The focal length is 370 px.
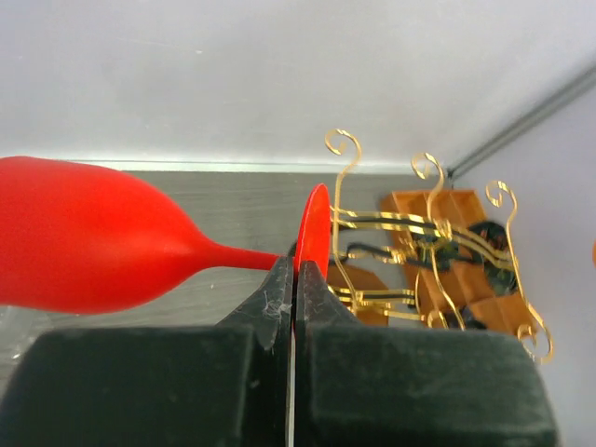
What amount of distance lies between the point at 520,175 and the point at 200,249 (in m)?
0.868

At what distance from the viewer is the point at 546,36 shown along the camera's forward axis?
572mm

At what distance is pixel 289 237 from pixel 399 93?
12.50 inches

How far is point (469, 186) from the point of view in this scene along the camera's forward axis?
0.944 m

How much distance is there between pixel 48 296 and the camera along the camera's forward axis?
159 millimetres

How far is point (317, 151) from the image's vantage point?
73.5cm

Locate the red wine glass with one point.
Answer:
(84, 247)

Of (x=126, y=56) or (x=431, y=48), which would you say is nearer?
(x=126, y=56)

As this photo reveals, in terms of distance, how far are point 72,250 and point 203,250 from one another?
0.179 ft

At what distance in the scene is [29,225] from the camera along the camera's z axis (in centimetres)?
15.4

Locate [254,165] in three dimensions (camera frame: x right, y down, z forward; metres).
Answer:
(-0.084, -0.116, 0.706)

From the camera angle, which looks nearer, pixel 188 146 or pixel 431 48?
pixel 431 48

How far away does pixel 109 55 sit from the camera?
42.8 centimetres

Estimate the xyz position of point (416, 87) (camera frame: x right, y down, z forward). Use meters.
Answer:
(0.202, -0.236, 0.619)

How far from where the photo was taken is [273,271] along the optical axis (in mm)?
126

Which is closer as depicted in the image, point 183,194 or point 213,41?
point 213,41

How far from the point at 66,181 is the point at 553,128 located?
893 mm

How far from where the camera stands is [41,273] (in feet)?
0.505
